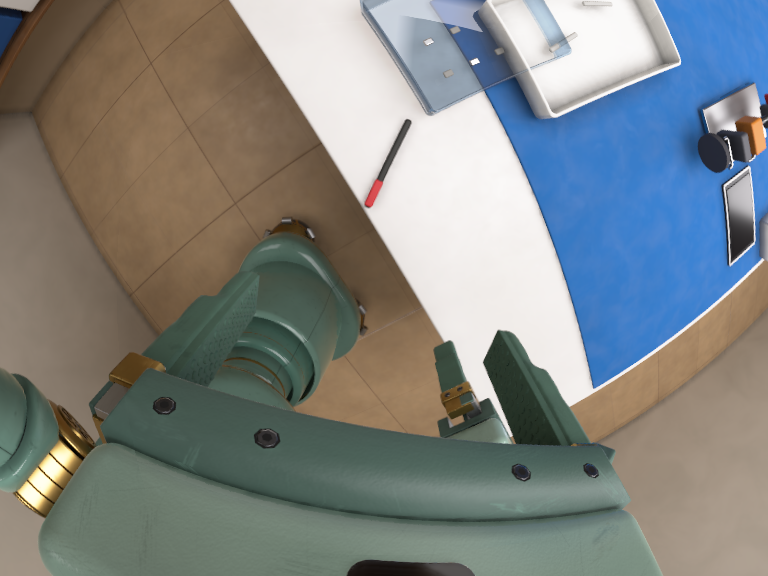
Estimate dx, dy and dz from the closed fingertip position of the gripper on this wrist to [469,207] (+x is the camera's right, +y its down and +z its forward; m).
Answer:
(0.124, -0.130, 0.313)

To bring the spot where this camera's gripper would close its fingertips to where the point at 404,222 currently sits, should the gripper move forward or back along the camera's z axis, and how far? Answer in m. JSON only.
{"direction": "forward", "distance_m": 0.321}

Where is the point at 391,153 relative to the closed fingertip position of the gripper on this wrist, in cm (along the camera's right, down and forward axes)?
(1.3, -19.4, 27.6)

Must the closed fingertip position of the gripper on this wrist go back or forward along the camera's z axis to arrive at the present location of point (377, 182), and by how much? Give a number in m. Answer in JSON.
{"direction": "forward", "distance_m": 0.290}

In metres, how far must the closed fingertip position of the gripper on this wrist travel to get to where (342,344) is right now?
0.965

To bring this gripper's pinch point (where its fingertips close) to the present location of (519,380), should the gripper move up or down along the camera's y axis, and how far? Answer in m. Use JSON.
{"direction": "down", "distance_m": 0.021}

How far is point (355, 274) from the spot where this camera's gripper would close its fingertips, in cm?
112.9

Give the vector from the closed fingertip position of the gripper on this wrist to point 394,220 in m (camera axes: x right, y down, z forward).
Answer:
(0.018, -0.110, 0.320)

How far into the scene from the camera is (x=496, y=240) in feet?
1.588

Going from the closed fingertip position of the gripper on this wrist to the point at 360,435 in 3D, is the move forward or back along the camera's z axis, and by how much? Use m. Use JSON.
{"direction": "back", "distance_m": 0.091}

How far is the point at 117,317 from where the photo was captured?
3.896 ft

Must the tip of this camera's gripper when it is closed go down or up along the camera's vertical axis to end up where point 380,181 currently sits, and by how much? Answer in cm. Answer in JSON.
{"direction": "up", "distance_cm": 15.8}

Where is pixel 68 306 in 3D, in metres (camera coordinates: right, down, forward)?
(-1.269, 0.074, 0.951)

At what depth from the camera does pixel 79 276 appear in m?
1.054

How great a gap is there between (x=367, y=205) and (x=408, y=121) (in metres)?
0.128

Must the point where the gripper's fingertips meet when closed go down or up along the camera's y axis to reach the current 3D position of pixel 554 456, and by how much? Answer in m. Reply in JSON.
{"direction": "down", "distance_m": 0.023}

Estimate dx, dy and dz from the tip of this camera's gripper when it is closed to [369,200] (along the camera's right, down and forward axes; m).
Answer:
(-0.017, -0.134, 0.300)

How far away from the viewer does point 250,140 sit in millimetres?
1067
